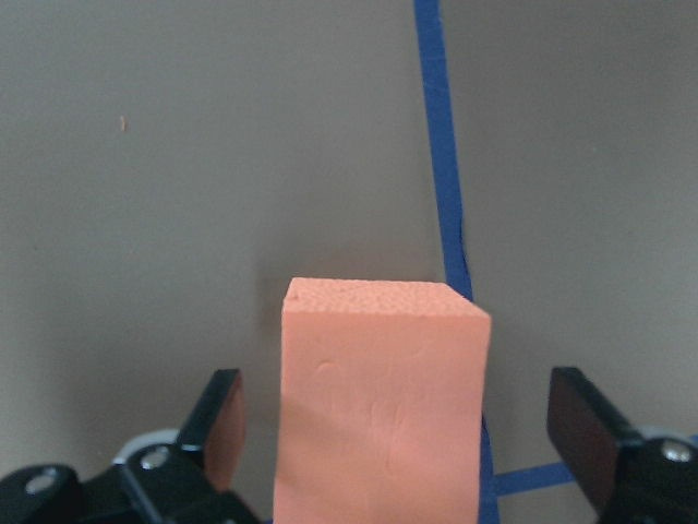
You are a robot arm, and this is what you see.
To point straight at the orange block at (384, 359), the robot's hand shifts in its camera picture up.
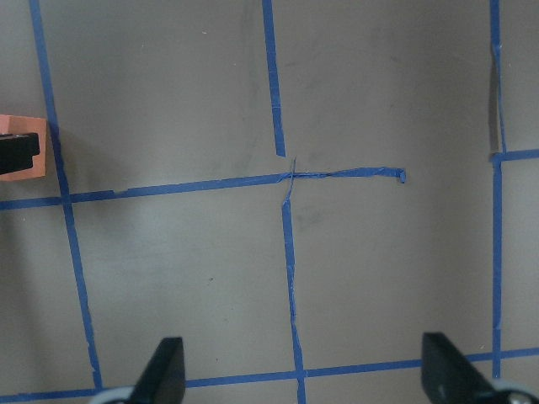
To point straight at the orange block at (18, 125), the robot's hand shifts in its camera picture up.
